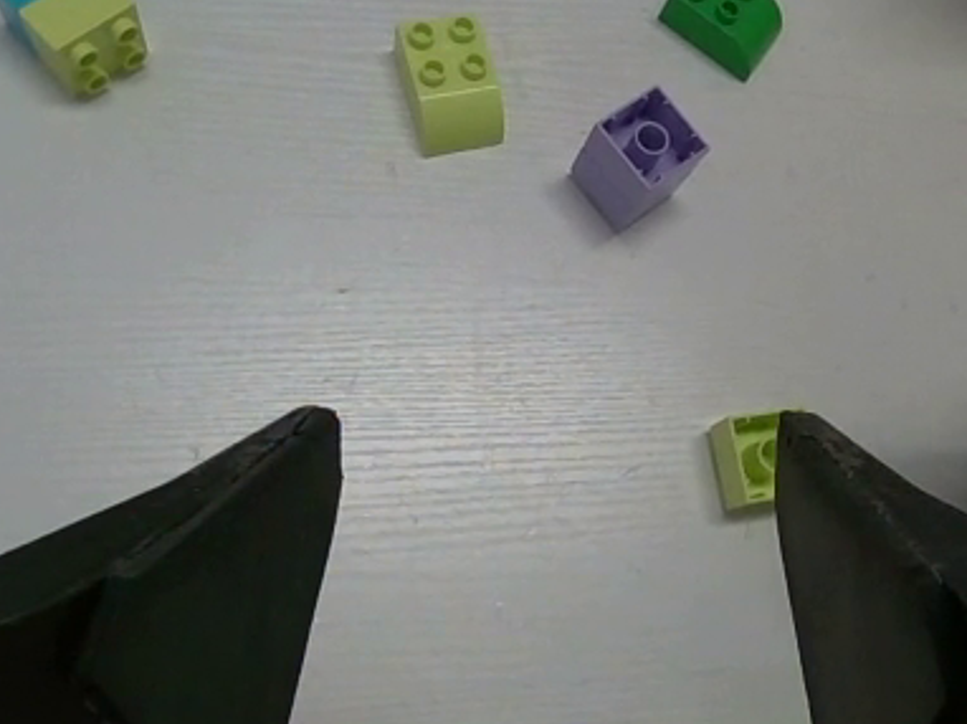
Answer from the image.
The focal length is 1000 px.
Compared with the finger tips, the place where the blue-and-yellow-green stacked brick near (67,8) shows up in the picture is higher.
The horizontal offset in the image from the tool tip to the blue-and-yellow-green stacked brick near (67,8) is 17.0 cm left.
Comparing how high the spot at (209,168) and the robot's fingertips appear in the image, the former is higher.
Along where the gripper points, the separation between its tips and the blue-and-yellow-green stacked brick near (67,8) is 20.5 cm.
